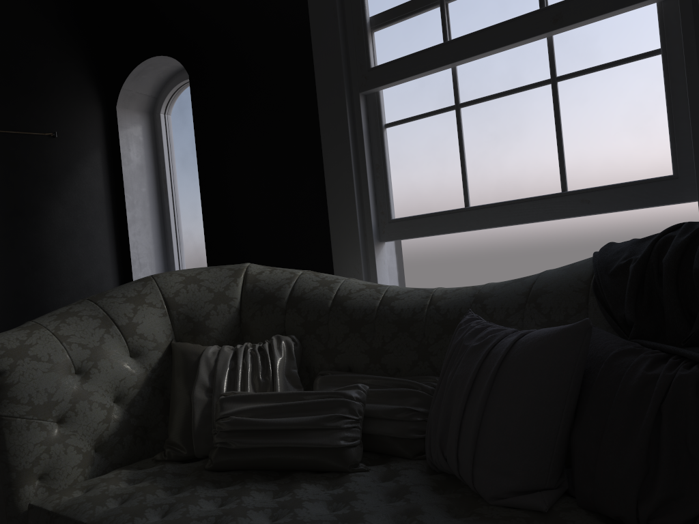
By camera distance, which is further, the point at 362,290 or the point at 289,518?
the point at 362,290

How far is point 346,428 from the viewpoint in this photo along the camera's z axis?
184cm

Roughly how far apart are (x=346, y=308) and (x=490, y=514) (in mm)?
1075

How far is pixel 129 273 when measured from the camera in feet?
14.3

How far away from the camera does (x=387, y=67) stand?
2795 millimetres

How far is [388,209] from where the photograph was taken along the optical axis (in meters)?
2.91

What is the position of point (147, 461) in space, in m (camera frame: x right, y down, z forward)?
(-0.72, 0.67, 2.16)

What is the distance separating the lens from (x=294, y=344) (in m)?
2.34

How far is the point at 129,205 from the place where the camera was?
4351 millimetres

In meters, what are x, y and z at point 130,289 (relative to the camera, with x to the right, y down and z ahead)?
(-0.89, 0.06, 2.46)

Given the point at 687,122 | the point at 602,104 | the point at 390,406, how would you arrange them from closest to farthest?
the point at 390,406, the point at 687,122, the point at 602,104

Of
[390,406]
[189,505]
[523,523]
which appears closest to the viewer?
[523,523]

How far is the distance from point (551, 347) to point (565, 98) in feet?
4.36

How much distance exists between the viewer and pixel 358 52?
2.89 meters

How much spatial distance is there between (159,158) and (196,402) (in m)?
2.89

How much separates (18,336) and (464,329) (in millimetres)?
1534

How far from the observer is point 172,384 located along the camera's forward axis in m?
2.27

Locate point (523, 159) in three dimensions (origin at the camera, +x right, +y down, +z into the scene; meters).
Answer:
(0.72, -0.47, 2.51)

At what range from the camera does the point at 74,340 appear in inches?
86.5

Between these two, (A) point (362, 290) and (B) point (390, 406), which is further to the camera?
(A) point (362, 290)

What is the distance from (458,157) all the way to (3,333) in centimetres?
193

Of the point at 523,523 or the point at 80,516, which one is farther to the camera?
the point at 80,516

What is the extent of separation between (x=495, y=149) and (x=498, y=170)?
92 mm
